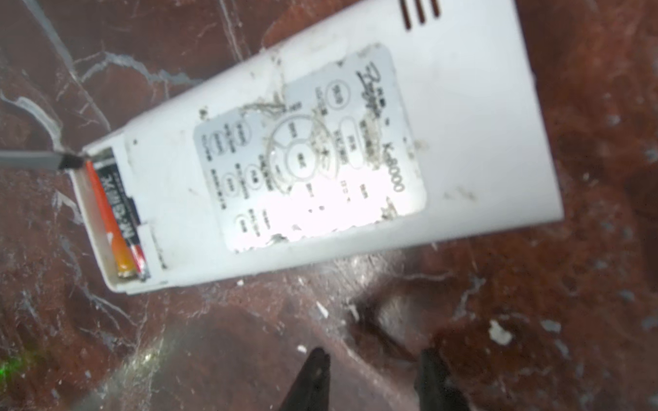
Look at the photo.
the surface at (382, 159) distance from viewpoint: 74 mm
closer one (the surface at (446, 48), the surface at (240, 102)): the surface at (446, 48)
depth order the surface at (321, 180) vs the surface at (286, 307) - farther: the surface at (286, 307)
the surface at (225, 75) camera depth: 89 mm
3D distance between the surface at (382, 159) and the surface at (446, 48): 26 mm
